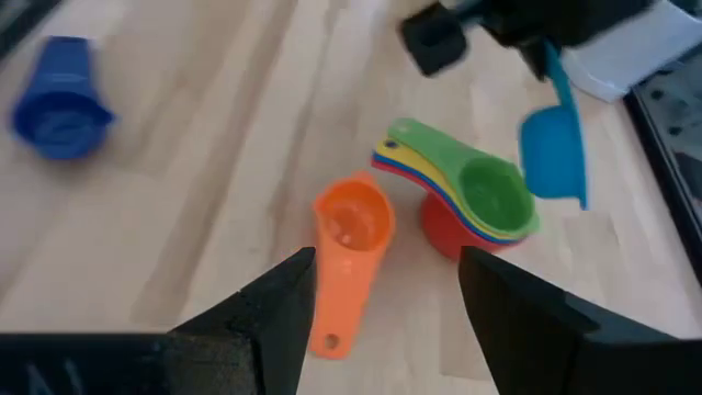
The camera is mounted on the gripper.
Along the optical axis, what's the offset from the light blue cup @ (553, 154) to the surface at (377, 320)? Reply in plain English. Looks like 50 millimetres.
Tell me the distance from the viewpoint to the orange cup @ (350, 237). Reply in plain English. Depth: 284 millimetres.
Nearer to camera: the surface at (43, 80), or the surface at (500, 296)? Reply in plain English. Closer: the surface at (500, 296)
